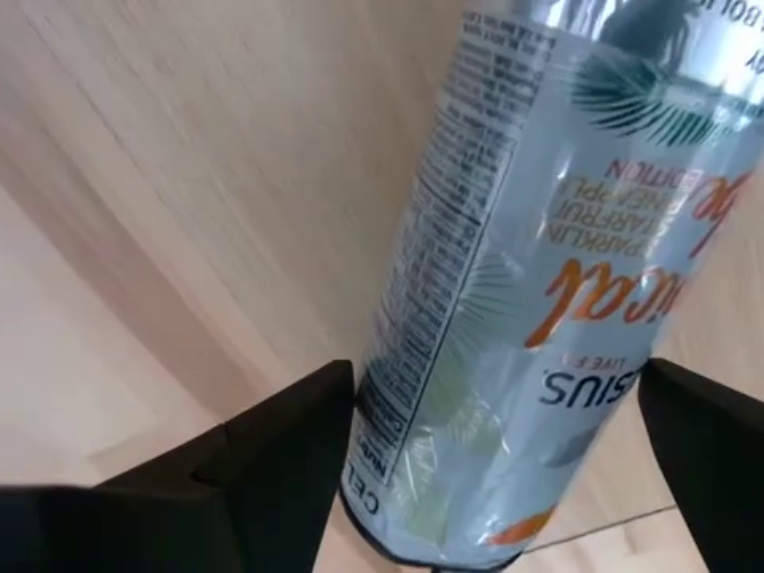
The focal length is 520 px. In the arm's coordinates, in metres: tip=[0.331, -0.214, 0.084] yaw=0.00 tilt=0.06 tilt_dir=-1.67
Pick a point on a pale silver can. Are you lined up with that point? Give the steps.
Pale silver can: pixel (586, 271)
Going straight down, the gripper lands at: (504, 376)
Offset right in the image ≈ 0.010 m
Offset up in the image ≈ 0.030 m
Image right, in the arm's axes = (cos(yaw), sin(yaw)) = (cos(0.00), sin(0.00)) = (1.000, 0.000)
Image up, in the arm's axes = (-sin(yaw), cos(yaw)) = (0.000, 1.000)
Move = offset right × image right + offset up × image up = 0.010 × (1.000, 0.000) + 0.030 × (0.000, 1.000) = (0.010, 0.030) m
Goal = tip + move = (0.331, -0.214) + (0.010, 0.030) = (0.341, -0.184) m
Distance to move = √(0.010² + 0.030²) = 0.032 m
Lined up (within 0.02 m)? 0.032 ≥ 0.02, so no
